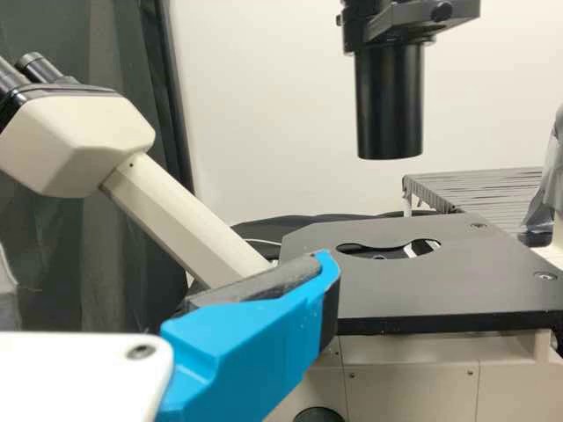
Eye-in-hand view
The depth gap between the point at [422, 60] and the farther point at [361, 338] is 2.0 in.
Straight-line distance, the point at [68, 214] to the point at [422, 60]: 30.0 in.
The point at [534, 230] lies at roughly 15.4 in from the camera.
The point at [310, 137] and the point at [68, 214] differ in depth, and the closer of them is the point at [68, 214].
Measured from the camera, the farther of the point at [486, 155] and the point at [507, 327] is the point at [486, 155].
